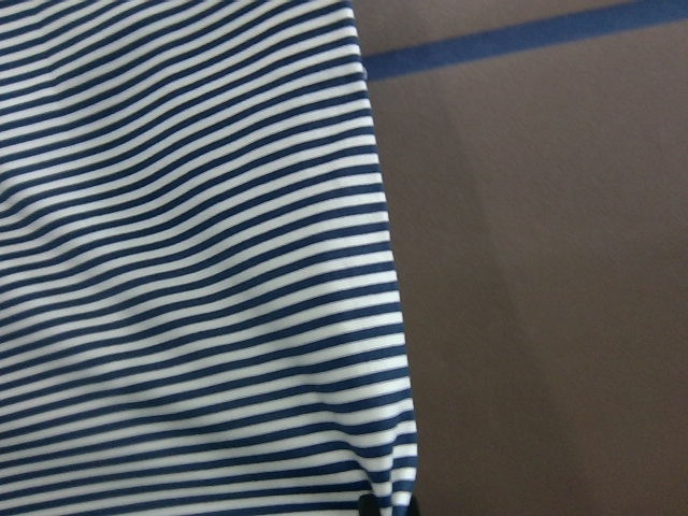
> Is the separation between the spot at pixel 142,387 and the camera under 31 centimetres? Return a boolean.
true
> Between the spot at pixel 428,240 and the spot at pixel 142,387, how far is it, in centimeters? Tell me briefly.
I get 12.2 centimetres.
> Where along the depth axis is the spot at pixel 575,185, counting from the camera, in centimeters? Tell me briefly.
I'd say 18.8 centimetres.
> Tell me how far into the scene the spot at pixel 321,185 sits, measured from the camera. Answer in centimeters. Tell me briefly.
Maybe 18.3 centimetres.
